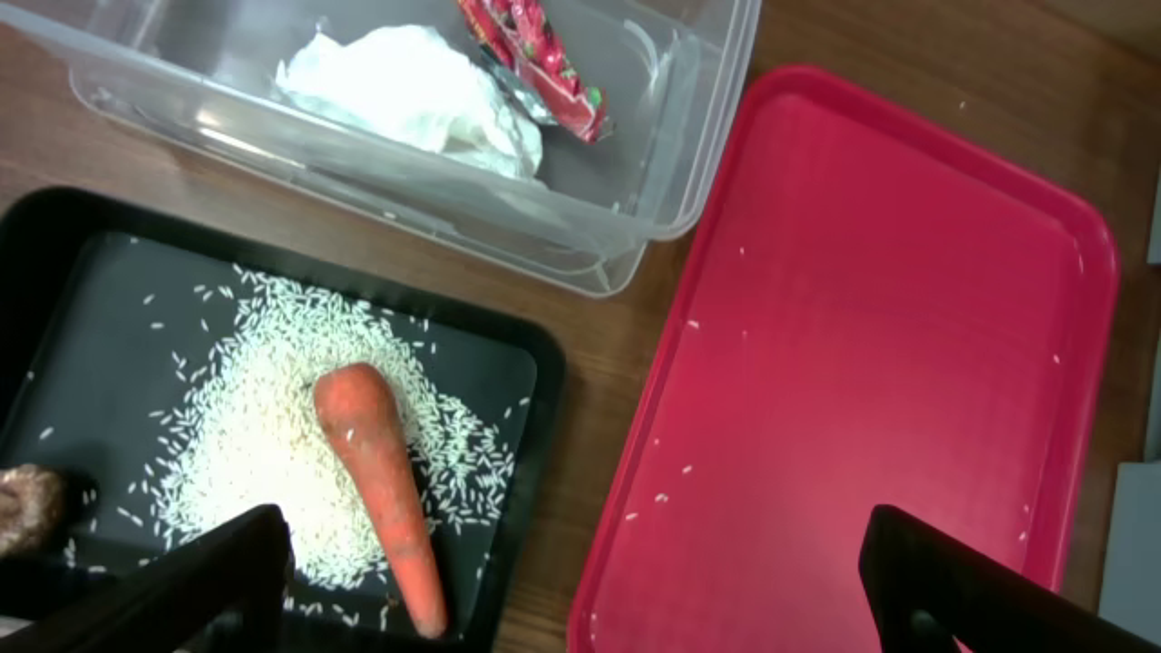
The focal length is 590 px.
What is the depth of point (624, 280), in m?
0.35
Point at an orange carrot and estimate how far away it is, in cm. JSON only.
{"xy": [385, 490], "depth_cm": 28.9}
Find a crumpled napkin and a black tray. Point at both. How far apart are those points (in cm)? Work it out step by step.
Crumpled napkin: pixel (409, 91), depth: about 29.9 cm
Black tray: pixel (73, 254), depth: about 29.9 cm
Offset across the image: about 19.2 cm
Depth offset = 29.9 - 29.9 = 0.0 cm
Total distance = sqrt(offset across the image^2 + depth offset^2) = sqrt(19.2^2 + 0.0^2) = 19.2 cm
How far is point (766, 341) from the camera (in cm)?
37.0
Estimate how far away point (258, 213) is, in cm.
32.3
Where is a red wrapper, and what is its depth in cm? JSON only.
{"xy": [536, 64], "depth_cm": 33.4}
